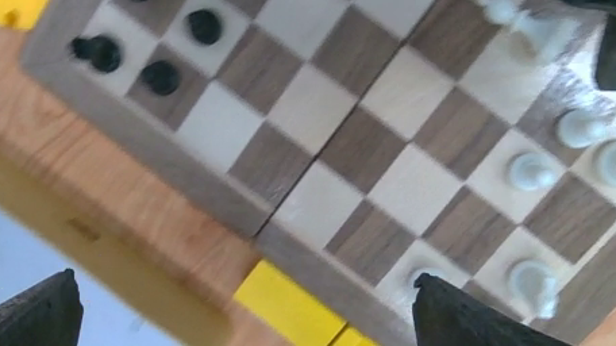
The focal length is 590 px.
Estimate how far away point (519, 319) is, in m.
0.260
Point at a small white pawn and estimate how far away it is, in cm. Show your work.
Location: (550, 34)
Edge pixels: (487, 20), (567, 45)
Span in the image = √((567 − 487)² + (45 − 20)²) = 84 px
Physical span ≈ 3.4 cm
Depth = focal length × physical span ÷ span in the image = 590 × 3.4 ÷ 84 = 23.9 cm
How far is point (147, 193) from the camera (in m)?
0.306
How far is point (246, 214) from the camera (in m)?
0.272
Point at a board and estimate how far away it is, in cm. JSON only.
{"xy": [339, 131], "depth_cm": 25.9}
